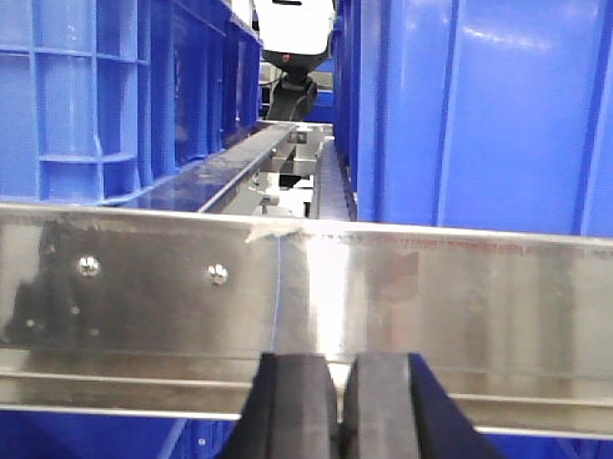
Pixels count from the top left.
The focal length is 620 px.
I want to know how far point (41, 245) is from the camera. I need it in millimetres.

Somewhere near 269 millimetres.

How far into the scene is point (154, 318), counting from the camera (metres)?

0.276 metres, roughly.

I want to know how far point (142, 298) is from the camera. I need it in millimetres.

It's about 276 millimetres away.

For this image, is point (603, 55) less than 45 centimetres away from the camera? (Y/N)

Y.

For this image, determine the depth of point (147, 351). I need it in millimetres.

Maybe 276 millimetres.

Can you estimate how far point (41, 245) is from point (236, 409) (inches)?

Roughly 4.4 inches.

